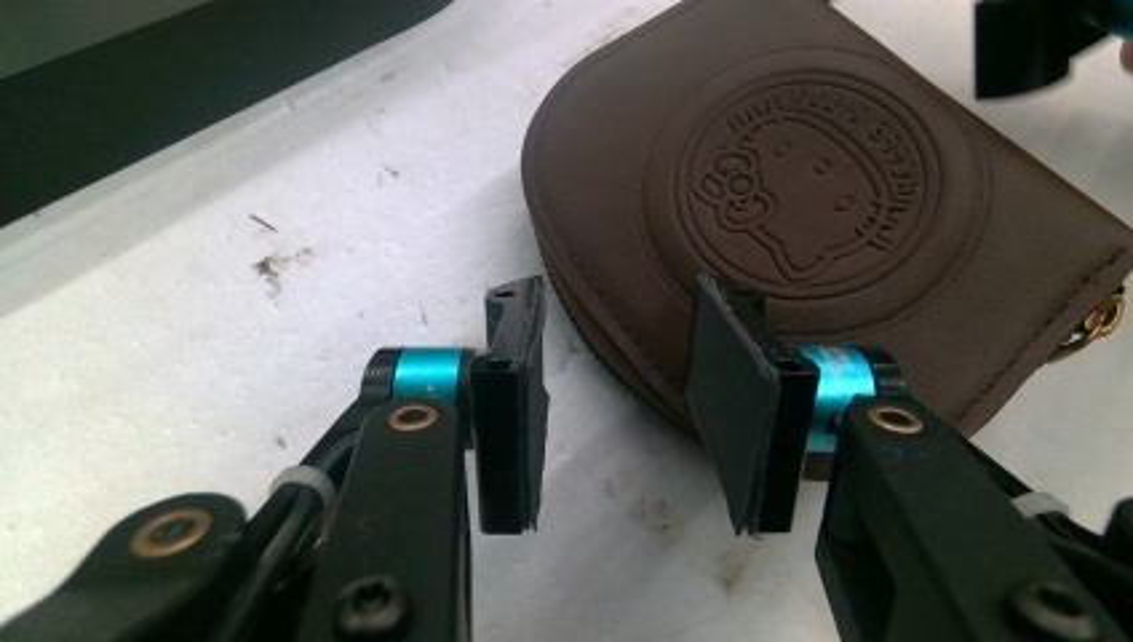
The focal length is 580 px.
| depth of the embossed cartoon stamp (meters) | 0.110 |
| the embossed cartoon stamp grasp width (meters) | 0.044 |
